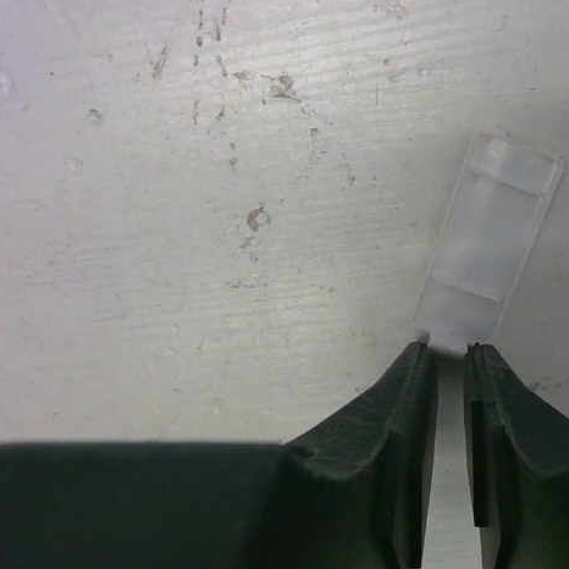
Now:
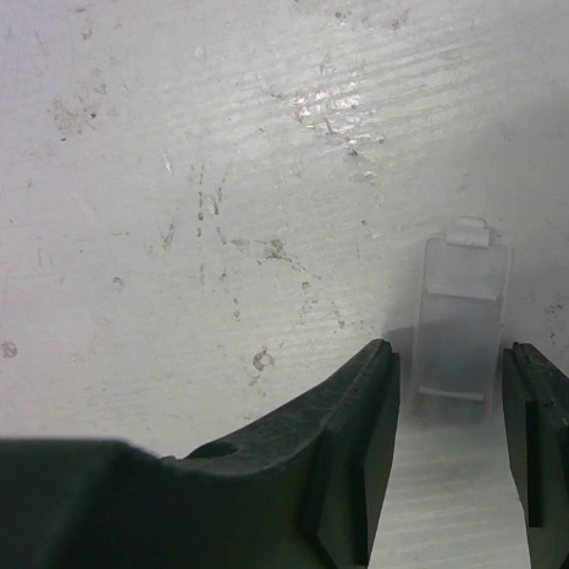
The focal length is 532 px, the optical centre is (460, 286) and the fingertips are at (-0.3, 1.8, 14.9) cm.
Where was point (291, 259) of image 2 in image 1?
[300, 100]
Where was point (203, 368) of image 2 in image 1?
[188, 224]
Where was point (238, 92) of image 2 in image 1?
out of view
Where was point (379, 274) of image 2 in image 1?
[398, 124]
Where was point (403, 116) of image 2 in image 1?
out of view
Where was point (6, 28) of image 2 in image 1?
out of view
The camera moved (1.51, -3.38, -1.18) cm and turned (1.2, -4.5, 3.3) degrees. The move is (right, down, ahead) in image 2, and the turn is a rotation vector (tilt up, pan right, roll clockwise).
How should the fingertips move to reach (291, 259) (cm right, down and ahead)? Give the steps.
Same point in image 1: (300, 100)
Lens distortion: small
Without the rotation = (300, 100) rotated by (-1.2, 4.5, -3.3) degrees = (336, 124)
Disparity in y = 124 - 259 = -135 px
Pixels from centre = 124 - 286 = -162 px
Depth = (focal length × move down - pixels from centre × move ahead) / disparity = (532 × (-3.38) - (-162) × (-1.18)) / (-135) = (-1798.16 - 191.16) / (-135) = -1989.32 / (-135) = 14.7 cm
Right of the camera = (x - centre x) × depth / focal length = (291 - 460) × 14.7 / 532 = -4.7 cm
Down from the camera = (y - centre y) × depth / focal length = (259 - 286) × 14.7 / 532 = -0.7 cm
Offset = (right, down, depth) - fingertips = (-4.7, -0.7, 14.7) - (-0.3, 1.8, 14.9) = (-4.4, -2.5, -0.2) cm
Between the fingers? no
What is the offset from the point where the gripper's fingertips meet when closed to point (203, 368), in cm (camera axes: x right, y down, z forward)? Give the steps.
Same point in image 1: (188, 224)
Lens distortion: small
Without the rotation = (188, 224) rotated by (-1.2, 4.5, -3.3) degrees = (237, 251)
Disparity in y = 251 - 368 = -117 px
Pixels from centre = 251 - 286 = -35 px
Depth = (focal length × move down - pixels from centre × move ahead) / disparity = (532 × (-3.38) - (-35) × (-1.18)) / (-117) = (-1798.16 - 41.3) / (-117) = -1839.46 / (-117) = 15.7 cm
Right of the camera = (x - centre x) × depth / focal length = (203 - 460) × 15.7 / 532 = -7.6 cm
Down from the camera = (y - centre y) × depth / focal length = (368 - 286) × 15.7 / 532 = 2.4 cm
Offset = (right, down, depth) - fingertips = (-7.6, 2.4, 15.7) - (-0.3, 1.8, 14.9) = (-7.3, 0.6, 0.8) cm
Between the fingers? no
